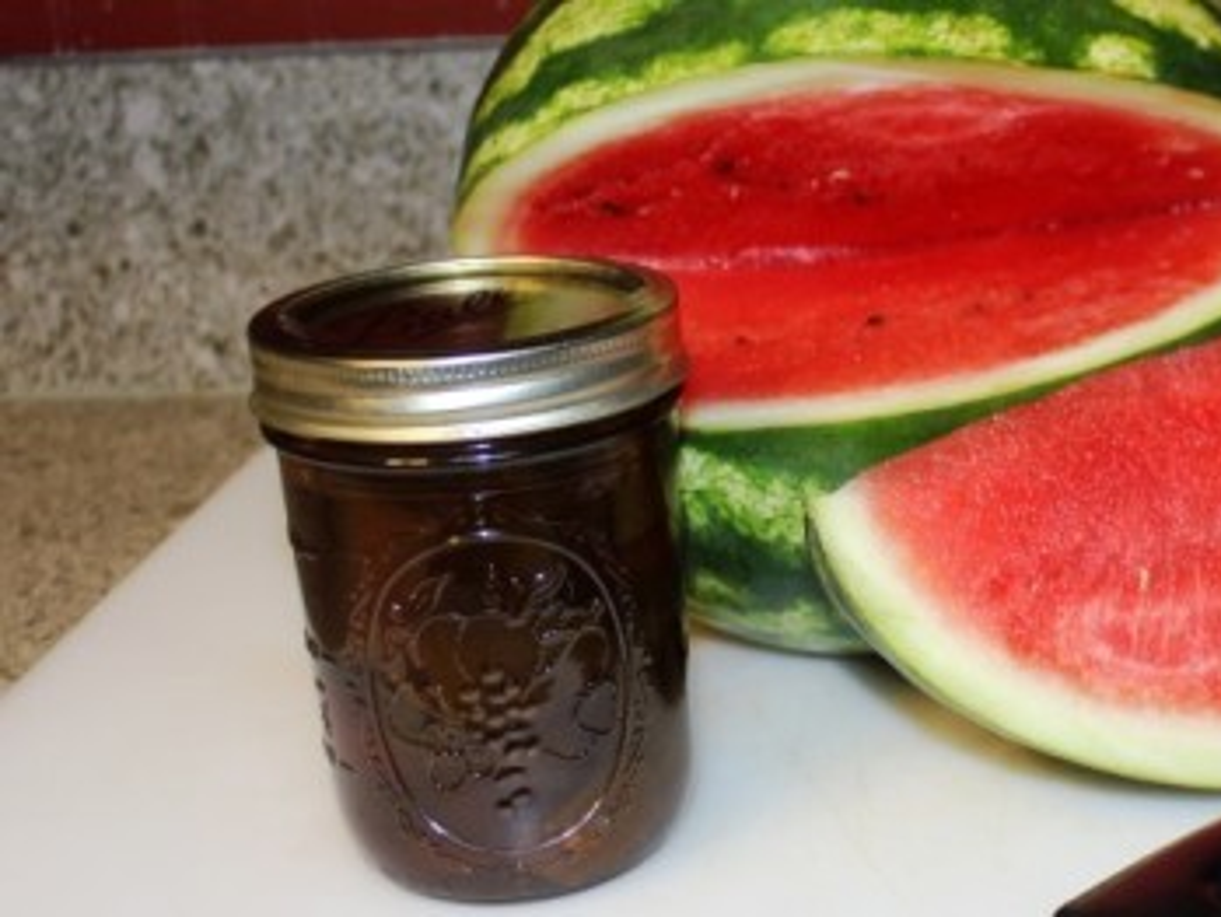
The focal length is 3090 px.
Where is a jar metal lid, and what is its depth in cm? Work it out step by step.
Location: (463, 351)
Opposite edges: (253, 369), (676, 334)
Apparent span = sqrt((676 - 253)^2 + (369 - 334)^2) = 424 px
Real span ≈ 6.8 cm
Depth = focal length * real span / apparent span = 3090 * 6.8 / 424 = 49.6 cm
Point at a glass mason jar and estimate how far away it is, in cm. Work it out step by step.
Location: (488, 561)
Opposite edges: (453, 260), (530, 897)
Apparent span = sqrt((530 - 453)^2 + (897 - 260)^2) = 642 px
Real span ≈ 10.5 cm
Depth = focal length * real span / apparent span = 3090 * 10.5 / 642 = 50.5 cm
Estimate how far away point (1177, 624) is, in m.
0.566
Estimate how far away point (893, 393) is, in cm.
58.1
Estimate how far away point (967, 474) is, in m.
0.569
